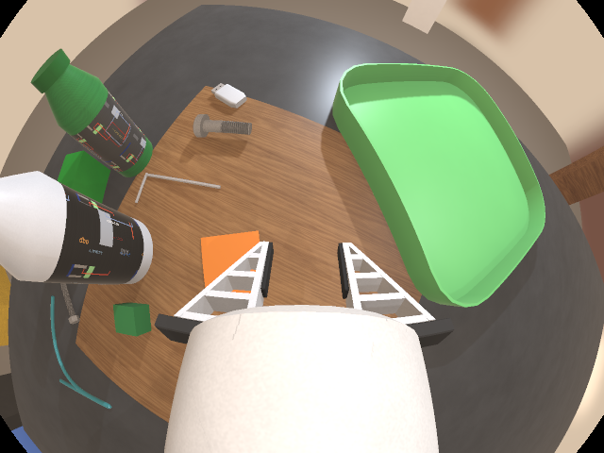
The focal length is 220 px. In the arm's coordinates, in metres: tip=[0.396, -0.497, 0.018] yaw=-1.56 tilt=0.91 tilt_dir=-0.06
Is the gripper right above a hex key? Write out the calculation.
Hex key: at (174, 179)
Spot straight below the gripper: (296, 257)
Error right in the image: about -0.114 m
Error up in the image: about 0.064 m
Image right, in the arm's axes = (cos(yaw), sin(yaw)) = (cos(-1.56), sin(-1.56)) = (0.011, -1.000)
Image up, in the arm's axes = (-sin(yaw), cos(yaw)) = (1.000, 0.011)
Move = error right * image right + error up * image up = -0.114 * (0.011, -1.000) + 0.064 * (1.000, 0.011) = (0.063, 0.115) m
Target = tip + move = (0.396, -0.497) + (0.063, 0.115) = (0.459, -0.382) m
Distance to move = sqrt(0.063^2 + 0.115^2) = 0.131 m
Lined up (within 0.02 m)? 0.131 >= 0.02, so no
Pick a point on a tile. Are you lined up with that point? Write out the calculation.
Tile: at (226, 253)
Spot straight below the gripper: (296, 257)
Error right in the image: about -0.057 m
Error up in the image: about 0.001 m
Image right, in the arm's axes = (cos(yaw), sin(yaw)) = (cos(-1.56), sin(-1.56)) = (0.011, -1.000)
Image up, in the arm's axes = (-sin(yaw), cos(yaw)) = (1.000, 0.011)
Move = error right * image right + error up * image up = -0.057 * (0.011, -1.000) + 0.001 * (1.000, 0.011) = (0.000, 0.057) m
Target = tip + move = (0.396, -0.497) + (0.000, 0.057) = (0.396, -0.440) m
Distance to move = sqrt(0.000^2 + 0.057^2) = 0.057 m
Lined up (within 0.02 m)? 0.057 >= 0.02, so no
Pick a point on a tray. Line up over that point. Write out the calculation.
Tray: at (442, 176)
Spot straight below the gripper: (296, 257)
Error right in the image: about 0.154 m
Error up in the image: about 0.086 m
Image right, in the arm's axes = (cos(yaw), sin(yaw)) = (cos(-1.56), sin(-1.56)) = (0.011, -1.000)
Image up, in the arm's axes = (-sin(yaw), cos(yaw)) = (1.000, 0.011)
Move = error right * image right + error up * image up = 0.154 * (0.011, -1.000) + 0.086 * (1.000, 0.011) = (0.088, -0.153) m
Target = tip + move = (0.396, -0.497) + (0.088, -0.153) = (0.484, -0.650) m
Distance to move = sqrt(0.088^2 + (-0.153)^2) = 0.177 m
Already lined up (within 0.02 m)? 0.177 >= 0.02, so no
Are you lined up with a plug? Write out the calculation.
Plug: at (229, 95)
Spot straight below the gripper: (296, 257)
Error right in the image: about -0.074 m
Error up in the image: about 0.158 m
Image right, in the arm's axes = (cos(yaw), sin(yaw)) = (cos(-1.56), sin(-1.56)) = (0.011, -1.000)
Image up, in the arm's axes = (-sin(yaw), cos(yaw)) = (1.000, 0.011)
Move = error right * image right + error up * image up = -0.074 * (0.011, -1.000) + 0.158 * (1.000, 0.011) = (0.157, 0.076) m
Target = tip + move = (0.396, -0.497) + (0.157, 0.076) = (0.553, -0.421) m
Distance to move = sqrt(0.157^2 + 0.076^2) = 0.174 m
Lined up (within 0.02 m)? 0.174 >= 0.02, so no
